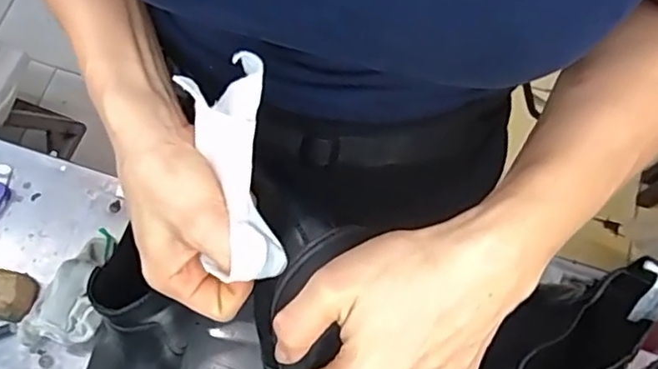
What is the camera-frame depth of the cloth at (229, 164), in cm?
30.2
